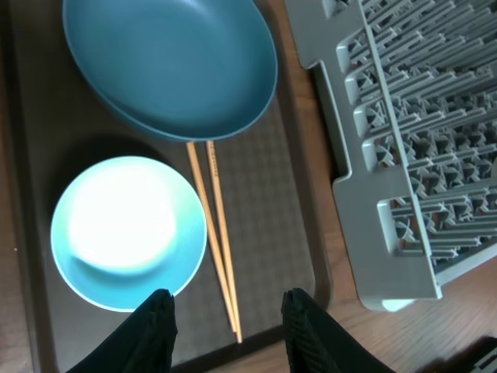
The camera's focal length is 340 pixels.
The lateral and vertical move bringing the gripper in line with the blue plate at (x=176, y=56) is 5.2 cm to the left and 4.0 cm up.
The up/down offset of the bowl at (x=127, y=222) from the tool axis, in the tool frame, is 8.9 cm down.
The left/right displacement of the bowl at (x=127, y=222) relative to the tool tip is 8.8 cm to the left.
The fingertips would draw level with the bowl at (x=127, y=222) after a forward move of 18.7 cm.
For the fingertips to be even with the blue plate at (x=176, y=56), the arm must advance 30.6 cm.
